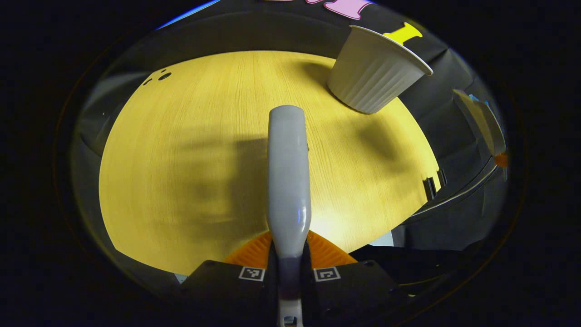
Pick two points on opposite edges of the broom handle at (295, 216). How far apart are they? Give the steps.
Actual size ≈ 3.0 cm
Edge pixels: (267, 216), (311, 216)
Size in pixels = 311 − 267 = 44 px
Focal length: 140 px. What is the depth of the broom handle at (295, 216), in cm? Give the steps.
Distance from the camera = focal length × actual size ÷ size in pixels = 140 × 3.0 ÷ 44 = 9.5 cm
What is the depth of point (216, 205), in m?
0.167
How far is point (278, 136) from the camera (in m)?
0.110
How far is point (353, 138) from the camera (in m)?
0.262
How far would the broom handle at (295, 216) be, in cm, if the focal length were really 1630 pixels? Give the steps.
Distance from the camera = focal length × actual size ÷ size in pixels = 1630 × 3.0 ÷ 44 = 111.1 cm
